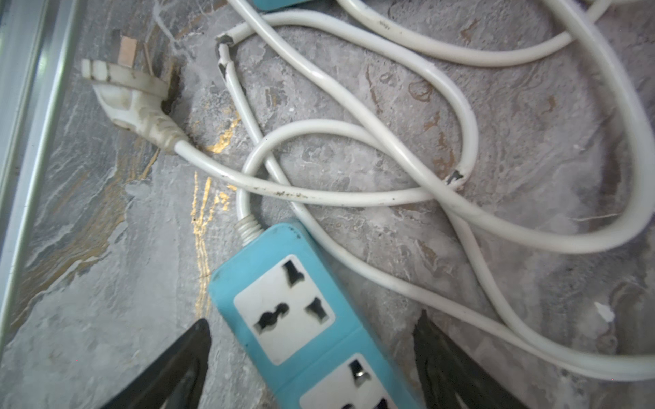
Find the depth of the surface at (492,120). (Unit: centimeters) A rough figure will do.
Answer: 13 cm
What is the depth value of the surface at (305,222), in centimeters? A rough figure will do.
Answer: 12 cm
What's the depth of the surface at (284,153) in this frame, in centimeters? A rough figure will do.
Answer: 13 cm
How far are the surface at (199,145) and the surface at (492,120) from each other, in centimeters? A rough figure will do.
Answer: 17 cm
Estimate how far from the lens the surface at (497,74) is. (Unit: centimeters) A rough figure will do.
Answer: 13 cm
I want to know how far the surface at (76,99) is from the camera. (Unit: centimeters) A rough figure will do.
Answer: 13 cm
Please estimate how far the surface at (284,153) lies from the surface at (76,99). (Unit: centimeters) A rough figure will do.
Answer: 12 cm
